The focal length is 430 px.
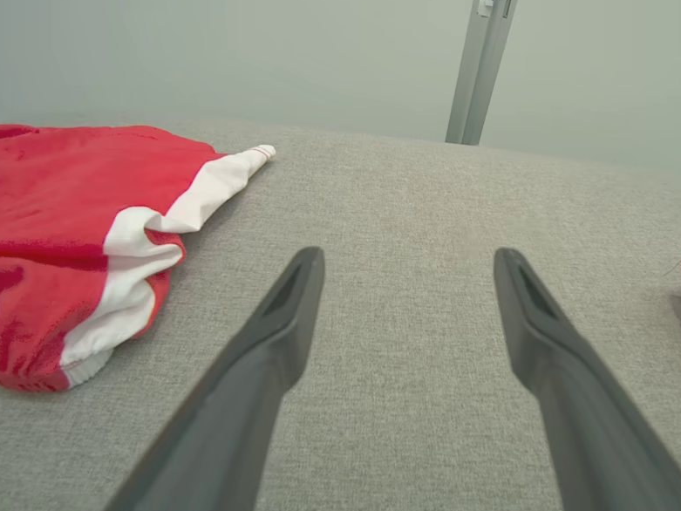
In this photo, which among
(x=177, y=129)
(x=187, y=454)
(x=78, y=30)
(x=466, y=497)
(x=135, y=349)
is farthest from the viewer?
(x=78, y=30)

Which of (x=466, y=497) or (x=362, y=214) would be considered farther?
(x=362, y=214)

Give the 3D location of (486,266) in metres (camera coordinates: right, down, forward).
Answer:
(0.095, 0.007, 0.270)

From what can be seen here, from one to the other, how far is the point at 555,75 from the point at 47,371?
0.788 m

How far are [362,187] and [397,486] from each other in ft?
0.723

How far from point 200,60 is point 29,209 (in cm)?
53.1

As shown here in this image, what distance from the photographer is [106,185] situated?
258mm

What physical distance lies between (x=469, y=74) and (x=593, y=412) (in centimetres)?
73.0

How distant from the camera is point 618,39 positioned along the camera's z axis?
639 mm

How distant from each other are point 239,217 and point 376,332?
12.8 cm

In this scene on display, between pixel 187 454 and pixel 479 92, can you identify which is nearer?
pixel 187 454

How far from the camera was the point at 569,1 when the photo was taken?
610mm

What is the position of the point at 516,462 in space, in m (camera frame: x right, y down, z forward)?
(0.076, 0.090, 0.179)

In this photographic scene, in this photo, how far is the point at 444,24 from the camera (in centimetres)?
65.0

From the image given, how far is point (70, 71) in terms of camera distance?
68.9 cm

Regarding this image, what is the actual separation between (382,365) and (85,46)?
70.9 centimetres

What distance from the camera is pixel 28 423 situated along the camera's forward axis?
186 millimetres

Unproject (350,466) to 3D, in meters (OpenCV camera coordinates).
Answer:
(0.004, 0.087, 0.179)

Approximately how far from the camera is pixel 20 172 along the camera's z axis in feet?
0.912

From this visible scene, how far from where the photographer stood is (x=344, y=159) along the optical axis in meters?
0.381

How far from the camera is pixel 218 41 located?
2.176 feet

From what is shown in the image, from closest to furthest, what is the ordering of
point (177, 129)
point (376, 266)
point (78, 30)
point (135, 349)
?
1. point (135, 349)
2. point (376, 266)
3. point (177, 129)
4. point (78, 30)

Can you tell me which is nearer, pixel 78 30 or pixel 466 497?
pixel 466 497
